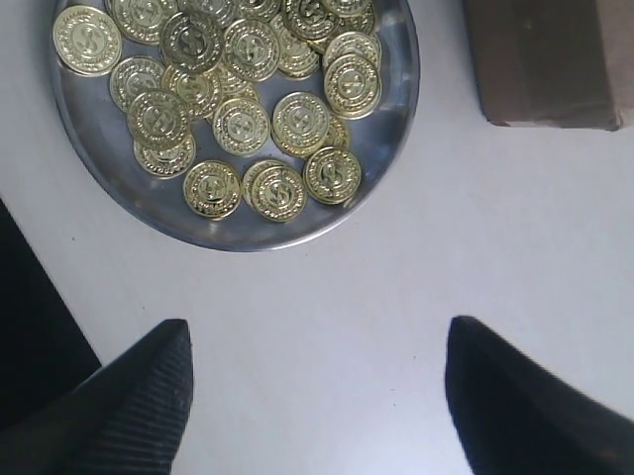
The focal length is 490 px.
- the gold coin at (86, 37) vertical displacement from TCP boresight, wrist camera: 73 mm up
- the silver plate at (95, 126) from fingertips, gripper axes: 121 mm to the left; 27 mm up; 173 mm forward
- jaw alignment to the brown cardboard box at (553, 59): 116 mm to the right; 62 mm up
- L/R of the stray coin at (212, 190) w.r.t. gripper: Left
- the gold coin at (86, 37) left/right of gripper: Left
